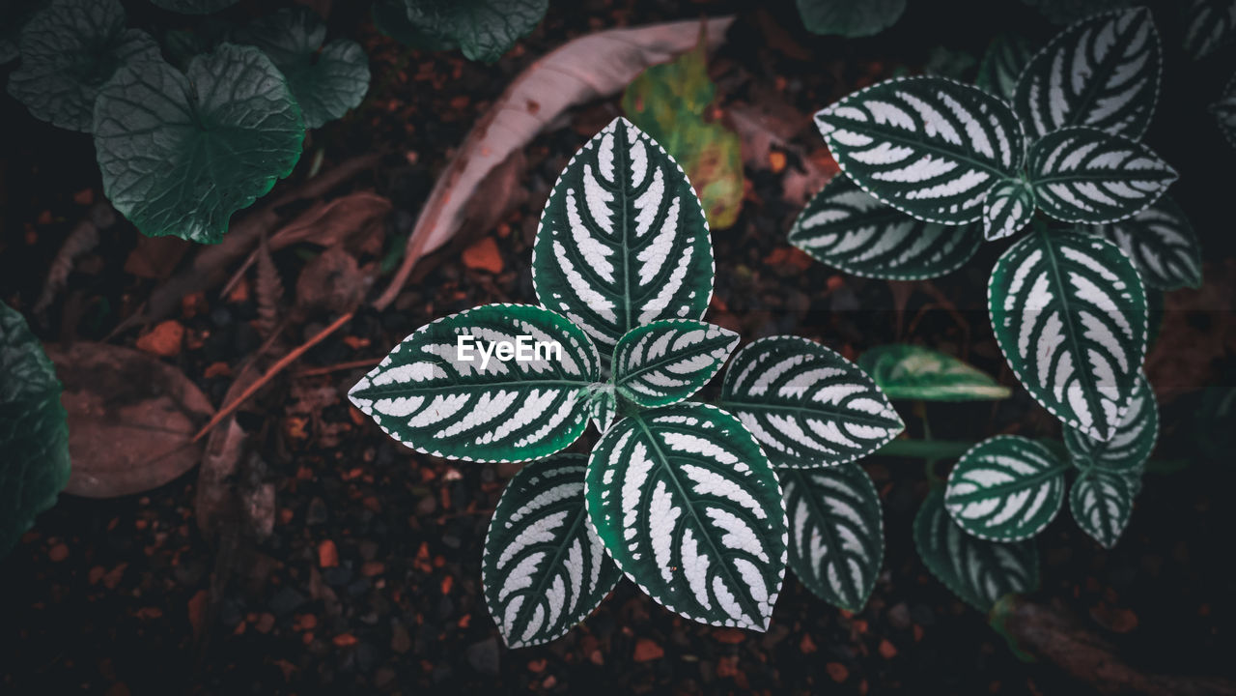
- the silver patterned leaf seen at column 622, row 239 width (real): 3.5 cm
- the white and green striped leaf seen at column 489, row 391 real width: 3.0 cm
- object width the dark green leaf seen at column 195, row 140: 4.7 cm
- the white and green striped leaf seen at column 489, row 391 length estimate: 4.9 cm
